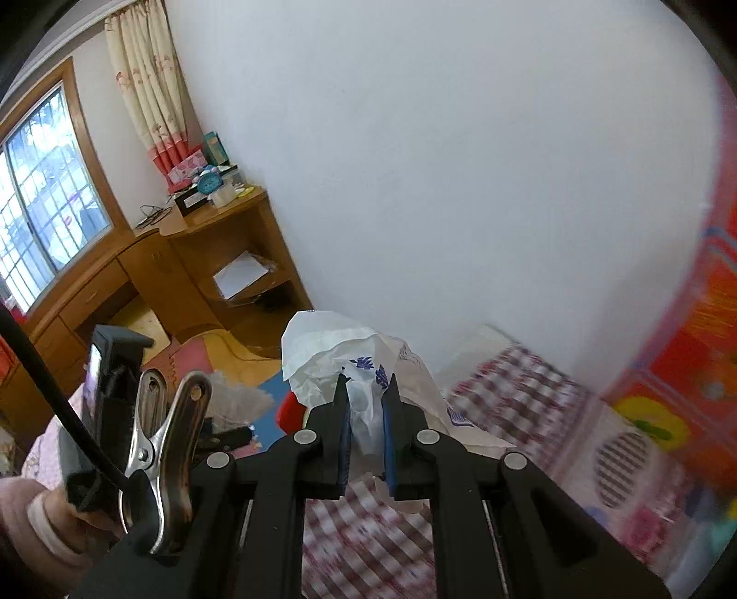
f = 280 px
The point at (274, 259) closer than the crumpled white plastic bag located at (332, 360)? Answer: No.
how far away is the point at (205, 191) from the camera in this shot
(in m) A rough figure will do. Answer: 0.95 meters.
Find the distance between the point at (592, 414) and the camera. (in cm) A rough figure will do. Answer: 22 centimeters.
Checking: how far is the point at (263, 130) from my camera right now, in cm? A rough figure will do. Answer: 58 centimeters.
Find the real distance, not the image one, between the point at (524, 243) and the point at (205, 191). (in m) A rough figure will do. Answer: 1.17 meters.
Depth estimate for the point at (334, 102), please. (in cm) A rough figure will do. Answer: 33 centimeters.
